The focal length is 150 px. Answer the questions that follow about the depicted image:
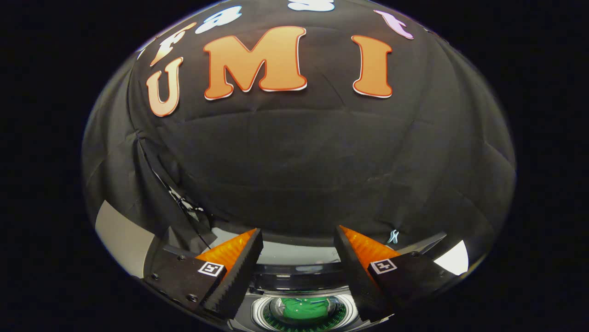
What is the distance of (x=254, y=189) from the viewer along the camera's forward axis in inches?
29.25

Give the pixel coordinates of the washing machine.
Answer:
(299,279)

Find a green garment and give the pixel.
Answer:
(306, 306)

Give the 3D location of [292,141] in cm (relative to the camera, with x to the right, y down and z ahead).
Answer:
(-2.4, -12.2, 59.7)

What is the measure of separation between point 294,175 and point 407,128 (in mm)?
642

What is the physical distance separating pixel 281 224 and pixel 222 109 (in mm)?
836

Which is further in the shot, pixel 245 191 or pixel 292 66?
pixel 245 191

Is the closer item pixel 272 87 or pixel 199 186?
pixel 272 87

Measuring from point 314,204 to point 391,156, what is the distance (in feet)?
1.700

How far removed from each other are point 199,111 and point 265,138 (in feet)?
1.095

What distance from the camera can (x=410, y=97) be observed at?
480mm

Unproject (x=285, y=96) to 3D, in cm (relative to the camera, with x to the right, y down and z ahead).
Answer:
(-4.7, -30.2, 48.5)

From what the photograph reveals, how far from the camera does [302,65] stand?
0.410 meters

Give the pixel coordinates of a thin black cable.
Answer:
(184, 208)

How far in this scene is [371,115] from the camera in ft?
1.785

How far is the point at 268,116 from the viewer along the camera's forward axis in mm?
527

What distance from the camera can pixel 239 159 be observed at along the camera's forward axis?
63.7 centimetres

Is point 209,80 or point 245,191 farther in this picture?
point 245,191

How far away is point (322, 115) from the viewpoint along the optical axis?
54.1 cm

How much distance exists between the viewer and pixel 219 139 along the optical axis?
57.0cm
